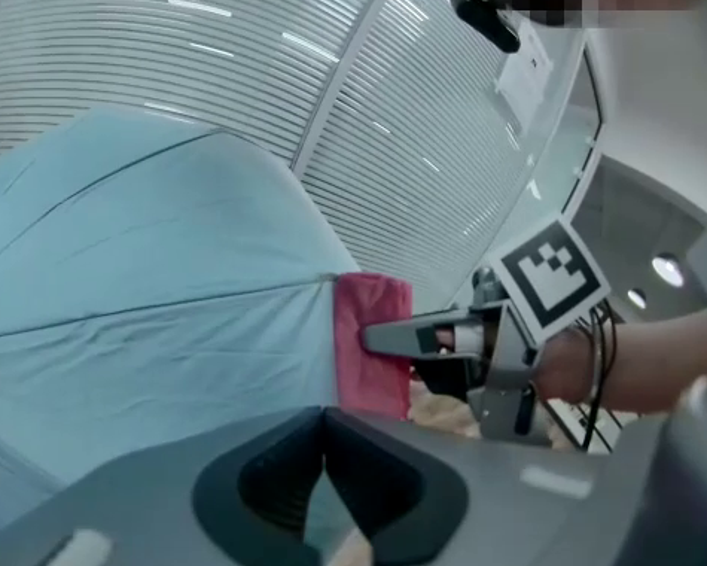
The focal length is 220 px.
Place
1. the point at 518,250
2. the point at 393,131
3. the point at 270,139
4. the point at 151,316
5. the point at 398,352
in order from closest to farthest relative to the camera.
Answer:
1. the point at 151,316
2. the point at 518,250
3. the point at 398,352
4. the point at 270,139
5. the point at 393,131

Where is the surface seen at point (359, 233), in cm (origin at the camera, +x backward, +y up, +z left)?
(-81.7, 18.2, -2.4)

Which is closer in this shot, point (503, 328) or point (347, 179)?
point (503, 328)

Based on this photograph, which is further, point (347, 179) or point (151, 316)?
point (347, 179)

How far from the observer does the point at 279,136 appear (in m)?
0.519

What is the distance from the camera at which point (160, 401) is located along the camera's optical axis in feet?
0.302

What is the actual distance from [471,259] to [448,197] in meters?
0.489

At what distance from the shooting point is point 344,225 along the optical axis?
0.771m

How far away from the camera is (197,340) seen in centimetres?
12.1

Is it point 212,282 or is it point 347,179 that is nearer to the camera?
point 212,282

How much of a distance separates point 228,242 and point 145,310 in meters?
0.085

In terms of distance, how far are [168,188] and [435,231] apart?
3.268ft

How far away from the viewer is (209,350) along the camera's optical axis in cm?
12.3

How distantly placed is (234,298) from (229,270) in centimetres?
2.4

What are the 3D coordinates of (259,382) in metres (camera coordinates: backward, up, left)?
(-0.138, -0.069, 0.064)

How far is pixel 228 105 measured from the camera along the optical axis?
16.46 inches

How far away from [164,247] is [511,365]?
25.2 cm

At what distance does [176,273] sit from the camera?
129mm

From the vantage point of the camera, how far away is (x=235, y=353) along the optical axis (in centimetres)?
13.4

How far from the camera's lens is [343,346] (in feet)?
0.642

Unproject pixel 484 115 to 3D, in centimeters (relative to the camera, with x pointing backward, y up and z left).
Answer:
(-73.5, 65.3, -53.7)

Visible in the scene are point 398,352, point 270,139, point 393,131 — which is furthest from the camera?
point 393,131

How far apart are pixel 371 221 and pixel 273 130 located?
1.451 ft
